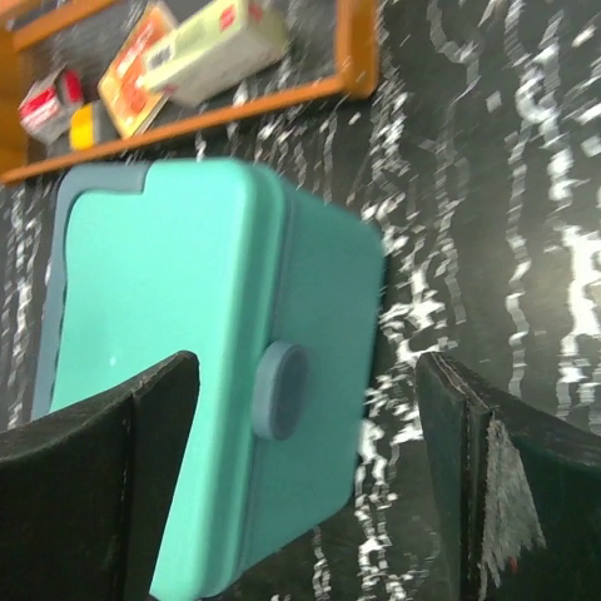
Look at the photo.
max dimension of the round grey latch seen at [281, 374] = 45 millimeters.
